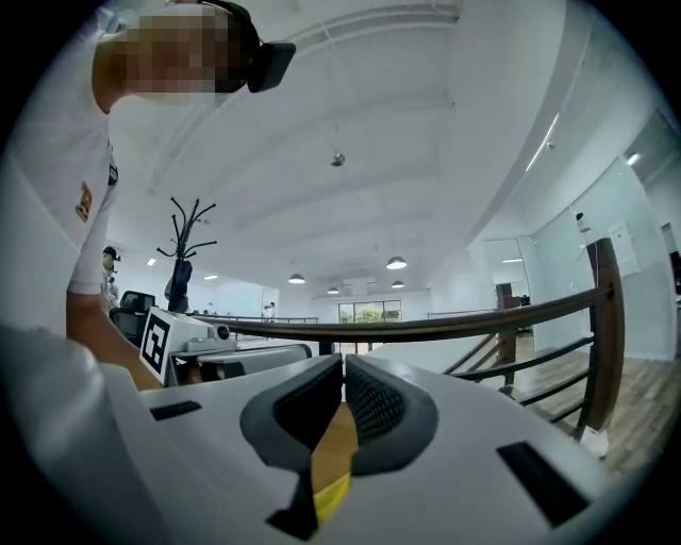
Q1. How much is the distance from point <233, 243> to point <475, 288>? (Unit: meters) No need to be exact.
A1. roughly 7.5 m

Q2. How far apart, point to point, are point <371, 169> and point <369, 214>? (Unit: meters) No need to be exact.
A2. roughly 1.4 m

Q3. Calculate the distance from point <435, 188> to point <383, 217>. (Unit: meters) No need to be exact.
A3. roughly 1.6 m

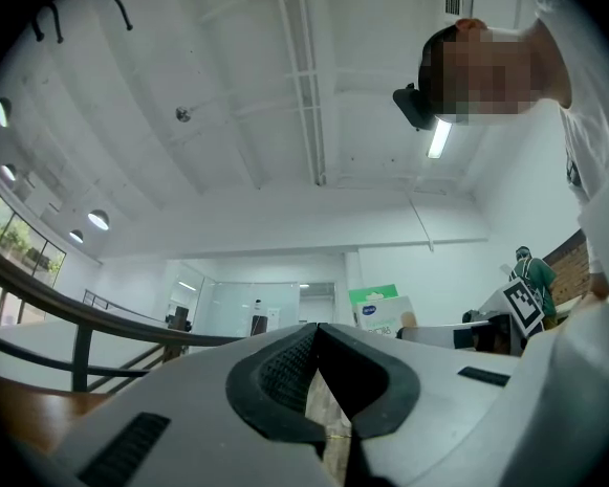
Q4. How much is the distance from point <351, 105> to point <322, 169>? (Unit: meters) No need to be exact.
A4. roughly 1.2 m

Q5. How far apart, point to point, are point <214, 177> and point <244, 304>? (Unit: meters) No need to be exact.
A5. roughly 3.3 m

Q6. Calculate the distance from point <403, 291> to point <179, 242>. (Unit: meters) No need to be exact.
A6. roughly 4.2 m

